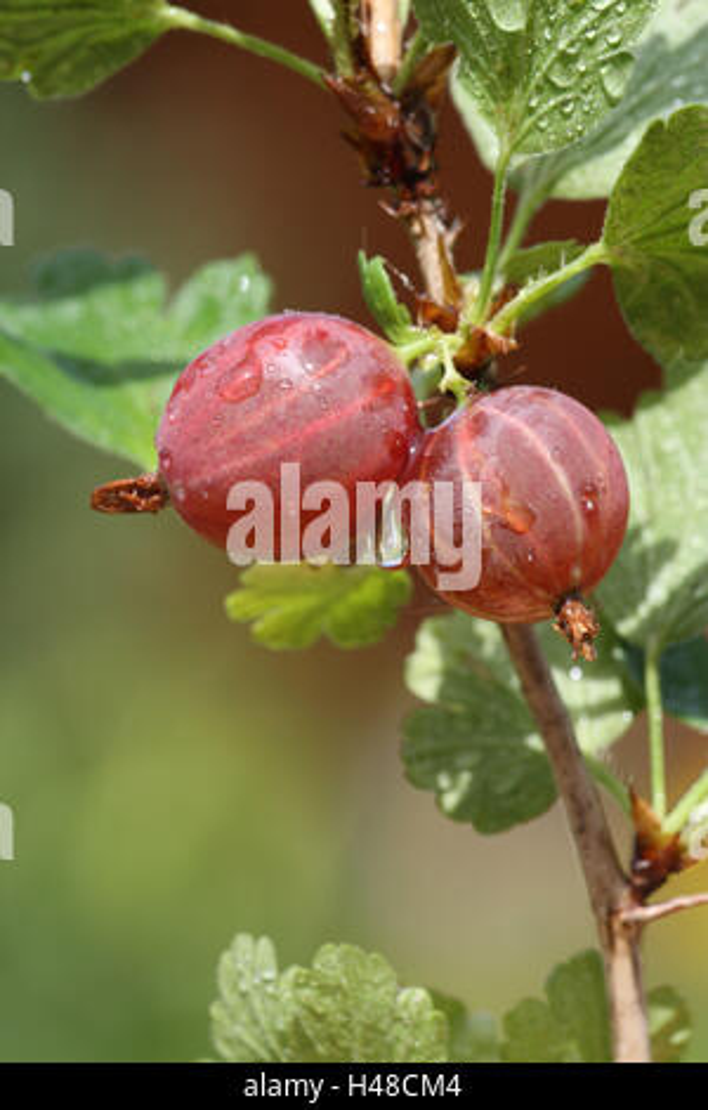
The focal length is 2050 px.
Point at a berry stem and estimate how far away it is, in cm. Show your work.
Position in the image: (541, 681)
Endpoints: (435, 199), (633, 1056)
Apparent span = sqrt((633 - 435)^2 + (1056 - 199)^2) = 880 px
True span ≈ 7.4 cm
Distance = focal length * true span / apparent span = 2050 * 7.4 / 880 = 17.2 cm
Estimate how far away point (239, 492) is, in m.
0.150
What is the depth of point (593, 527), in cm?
15.3
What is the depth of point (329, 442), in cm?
15.0
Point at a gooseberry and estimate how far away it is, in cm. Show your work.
Position in the image: (532, 504)
Endpoints: (513, 386), (577, 648)
Apparent span = sqrt((577 - 513)^2 + (648 - 386)^2) = 270 px
True span ≈ 2.0 cm
Distance = focal length * true span / apparent span = 2050 * 2.0 / 270 = 15.2 cm
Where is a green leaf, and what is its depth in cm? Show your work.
Position in the image: (322, 1009)
Endpoints: (220, 997), (447, 1026)
Apparent span = sqrt((447 - 220)^2 + (1026 - 997)^2) = 229 px
True span ≈ 1.9 cm
Distance = focal length * true span / apparent span = 2050 * 1.9 / 229 = 17.0 cm
